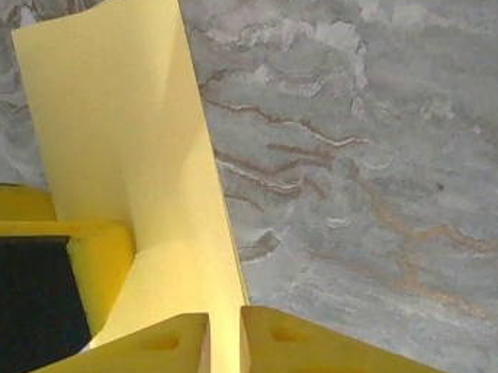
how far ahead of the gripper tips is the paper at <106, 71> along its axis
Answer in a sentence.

For the fingertips to be even with the paper at <106, 71>, the arm must advance 13.5 centimetres.

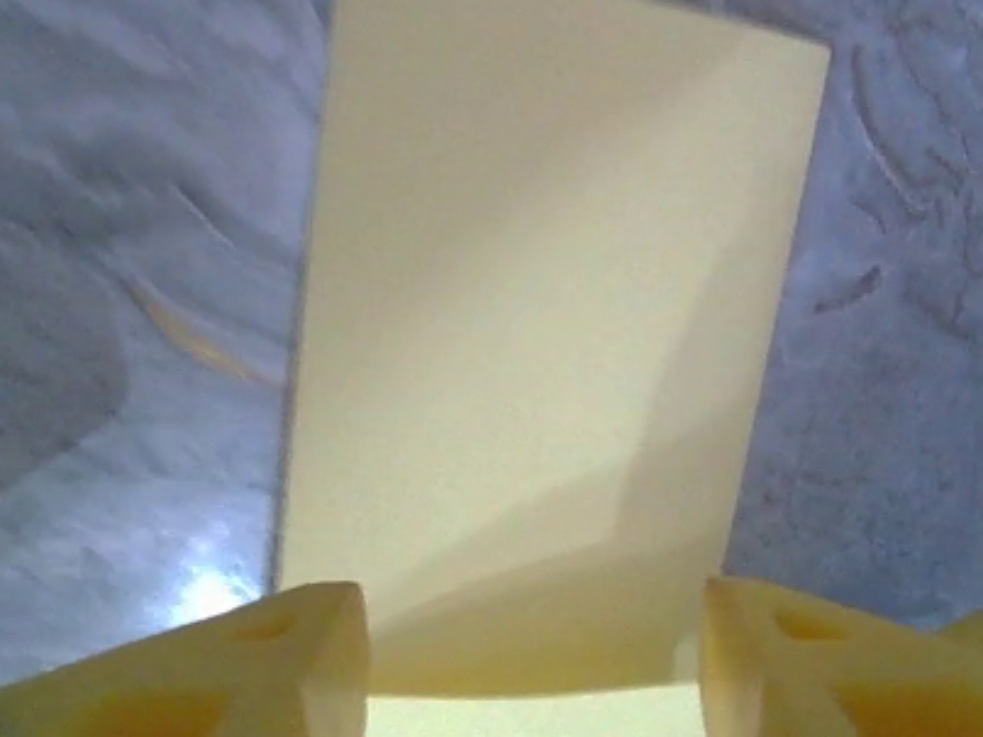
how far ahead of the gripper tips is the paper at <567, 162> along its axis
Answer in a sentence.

For the fingertips to be even with the paper at <567, 162>, the arm must advance 6.1 centimetres.

